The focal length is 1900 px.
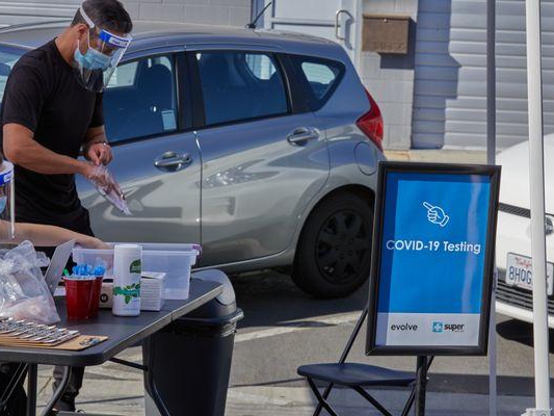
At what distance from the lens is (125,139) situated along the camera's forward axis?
1026 cm

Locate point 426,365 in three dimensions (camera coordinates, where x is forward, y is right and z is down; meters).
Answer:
(6.53, 0.51, 0.54)

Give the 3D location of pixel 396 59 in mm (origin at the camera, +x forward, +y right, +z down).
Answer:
(22001, 1381, -1711)

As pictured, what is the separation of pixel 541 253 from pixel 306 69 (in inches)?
236

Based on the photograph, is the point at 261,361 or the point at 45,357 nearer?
the point at 45,357

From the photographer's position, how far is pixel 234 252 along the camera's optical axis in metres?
11.1

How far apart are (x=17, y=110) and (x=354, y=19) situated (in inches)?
606

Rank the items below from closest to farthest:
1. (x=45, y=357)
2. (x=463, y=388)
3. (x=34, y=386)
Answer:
(x=45, y=357), (x=34, y=386), (x=463, y=388)

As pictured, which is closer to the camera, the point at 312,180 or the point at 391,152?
the point at 312,180

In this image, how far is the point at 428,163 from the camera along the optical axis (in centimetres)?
636

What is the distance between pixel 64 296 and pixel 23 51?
4.59m

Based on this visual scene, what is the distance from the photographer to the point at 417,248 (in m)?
6.43

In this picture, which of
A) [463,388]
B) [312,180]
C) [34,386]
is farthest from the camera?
[312,180]

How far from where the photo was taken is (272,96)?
11.7 m

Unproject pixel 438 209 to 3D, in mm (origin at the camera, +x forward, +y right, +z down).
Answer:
(6419, 543, 5)

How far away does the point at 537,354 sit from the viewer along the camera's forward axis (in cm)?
620

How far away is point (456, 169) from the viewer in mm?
6415

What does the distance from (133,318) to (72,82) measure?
1991mm

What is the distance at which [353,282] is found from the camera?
39.7 feet

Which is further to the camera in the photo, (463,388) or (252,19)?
(252,19)

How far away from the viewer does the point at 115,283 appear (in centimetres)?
562

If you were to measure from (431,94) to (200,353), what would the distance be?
1575cm

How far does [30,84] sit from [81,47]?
25 cm
